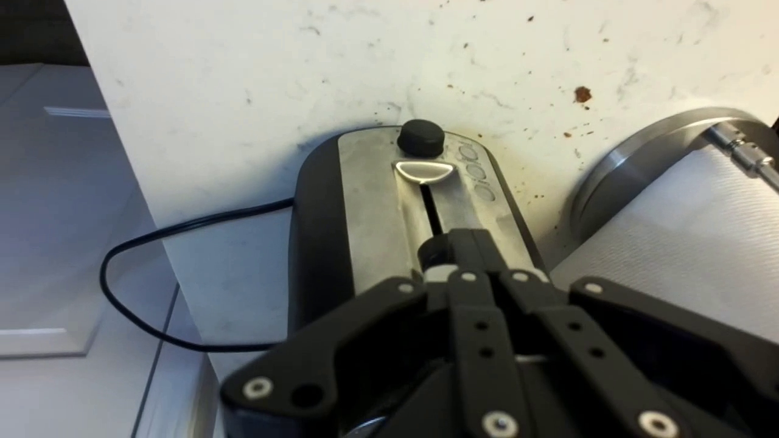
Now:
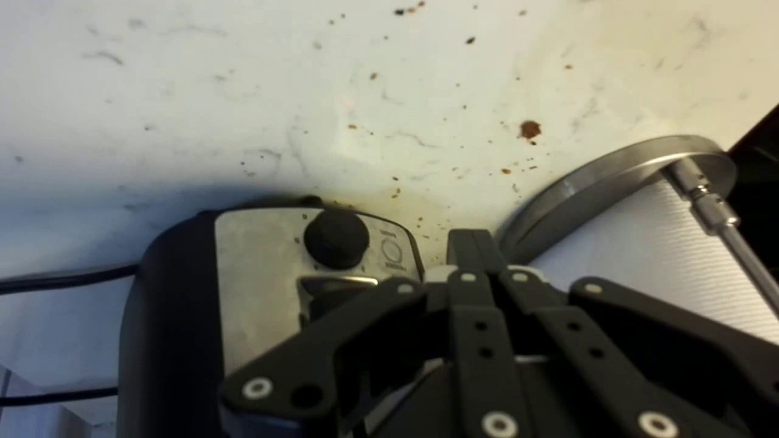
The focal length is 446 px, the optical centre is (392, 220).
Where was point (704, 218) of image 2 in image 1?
[742, 162]
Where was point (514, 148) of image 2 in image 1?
[572, 112]
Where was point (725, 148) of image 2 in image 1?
[766, 122]
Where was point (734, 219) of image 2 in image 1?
[769, 158]
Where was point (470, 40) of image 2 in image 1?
[530, 18]
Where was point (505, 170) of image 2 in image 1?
[566, 134]
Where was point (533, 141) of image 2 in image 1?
[587, 106]
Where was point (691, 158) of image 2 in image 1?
[729, 122]
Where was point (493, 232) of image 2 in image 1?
[562, 201]
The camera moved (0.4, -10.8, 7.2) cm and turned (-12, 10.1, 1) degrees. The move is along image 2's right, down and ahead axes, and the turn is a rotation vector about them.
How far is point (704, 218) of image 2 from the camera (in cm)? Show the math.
In image 1: (742, 162)
Lens distortion: small
Corrected for the turn = (742, 162) rotated by (12, -10.1, -1) degrees = (641, 70)
Parallax in y = 70 - 218 = -148 px
Pixels from centre = 70 - 220 = -150 px
Depth = (focal length * move down - pixels from centre * move ahead) / parallax = (446 * (-10.8) - (-150) * 7.2) / (-148) = (-4816.8 - (-1080)) / (-148) = -3736.8 / (-148) = 25.2 cm
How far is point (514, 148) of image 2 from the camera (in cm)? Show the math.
In image 1: (572, 112)
Lens distortion: small
Corrected for the turn = (572, 112) rotated by (12, -10.1, -1) degrees = (493, 13)
Parallax in y = 13 - 148 = -135 px
Pixels from centre = 13 - 220 = -207 px
Depth = (focal length * move down - pixels from centre * move ahead) / parallax = (446 * (-10.8) - (-207) * 7.2) / (-135) = (-4816.8 - (-1490.4)) / (-135) = -3326.4 / (-135) = 24.6 cm
